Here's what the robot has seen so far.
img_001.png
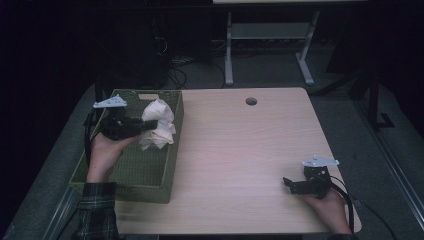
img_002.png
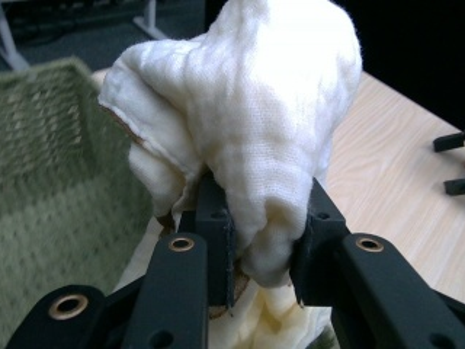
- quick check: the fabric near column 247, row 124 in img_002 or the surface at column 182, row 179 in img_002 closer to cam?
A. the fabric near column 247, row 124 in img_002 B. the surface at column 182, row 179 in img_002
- A. the fabric near column 247, row 124 in img_002
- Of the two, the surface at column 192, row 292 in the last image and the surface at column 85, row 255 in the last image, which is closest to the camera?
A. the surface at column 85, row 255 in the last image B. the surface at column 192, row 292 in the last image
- B. the surface at column 192, row 292 in the last image
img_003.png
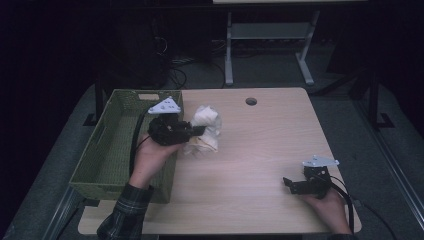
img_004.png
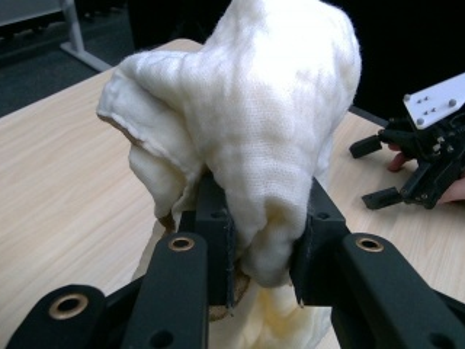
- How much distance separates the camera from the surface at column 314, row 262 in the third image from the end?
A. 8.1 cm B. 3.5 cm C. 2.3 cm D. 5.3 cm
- A. 8.1 cm
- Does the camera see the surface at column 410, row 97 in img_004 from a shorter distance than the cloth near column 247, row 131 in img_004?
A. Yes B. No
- B. No
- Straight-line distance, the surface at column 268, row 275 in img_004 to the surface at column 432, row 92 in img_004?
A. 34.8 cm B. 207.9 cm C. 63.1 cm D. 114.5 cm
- A. 34.8 cm
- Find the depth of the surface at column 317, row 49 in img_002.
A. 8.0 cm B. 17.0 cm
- A. 8.0 cm
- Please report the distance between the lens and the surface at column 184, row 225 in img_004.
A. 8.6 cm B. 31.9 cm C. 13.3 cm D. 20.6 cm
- A. 8.6 cm
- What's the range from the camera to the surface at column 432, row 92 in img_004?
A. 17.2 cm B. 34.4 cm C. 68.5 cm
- B. 34.4 cm
